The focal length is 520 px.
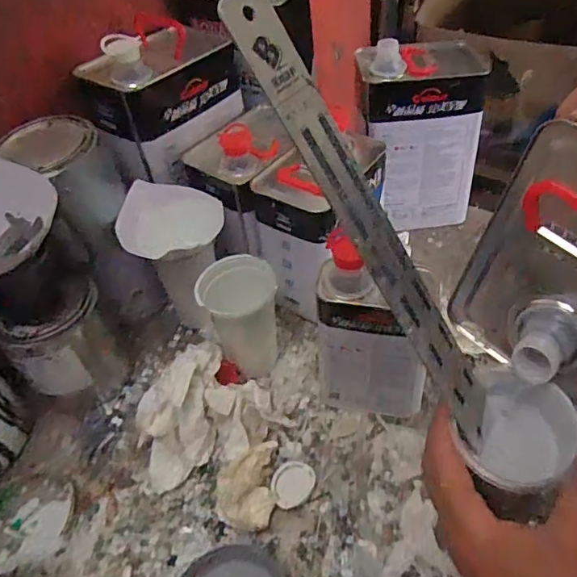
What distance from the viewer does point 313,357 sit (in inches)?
26.22

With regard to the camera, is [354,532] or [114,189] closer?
[354,532]

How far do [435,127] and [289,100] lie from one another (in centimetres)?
48.1

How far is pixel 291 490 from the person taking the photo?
21.65 inches

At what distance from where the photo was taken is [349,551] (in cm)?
51.8

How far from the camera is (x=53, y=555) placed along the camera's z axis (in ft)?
1.828

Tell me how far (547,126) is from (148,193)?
18.81 inches

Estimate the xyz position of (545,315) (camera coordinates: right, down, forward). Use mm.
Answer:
(164, 17, 318)

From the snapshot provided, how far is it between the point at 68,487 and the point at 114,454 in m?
0.049

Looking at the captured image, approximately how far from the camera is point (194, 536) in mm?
554

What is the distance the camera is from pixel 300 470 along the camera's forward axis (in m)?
0.560

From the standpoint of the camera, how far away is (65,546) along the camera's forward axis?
56.1 cm

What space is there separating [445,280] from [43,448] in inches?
20.74

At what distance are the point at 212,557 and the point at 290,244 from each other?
30.9 centimetres

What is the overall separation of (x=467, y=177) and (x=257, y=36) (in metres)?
0.581

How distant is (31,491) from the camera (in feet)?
1.982

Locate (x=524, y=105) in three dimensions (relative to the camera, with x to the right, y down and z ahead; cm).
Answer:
(45.9, -35.7, 92.5)

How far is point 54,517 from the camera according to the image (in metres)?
0.583

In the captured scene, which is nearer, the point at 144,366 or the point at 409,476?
the point at 409,476

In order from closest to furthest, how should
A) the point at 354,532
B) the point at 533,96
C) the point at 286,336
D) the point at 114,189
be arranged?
the point at 354,532 → the point at 114,189 → the point at 286,336 → the point at 533,96

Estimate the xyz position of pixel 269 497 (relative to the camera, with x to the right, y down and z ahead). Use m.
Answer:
(-0.013, 0.194, 0.541)

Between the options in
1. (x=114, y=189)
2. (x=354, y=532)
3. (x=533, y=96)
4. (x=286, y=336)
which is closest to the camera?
(x=354, y=532)
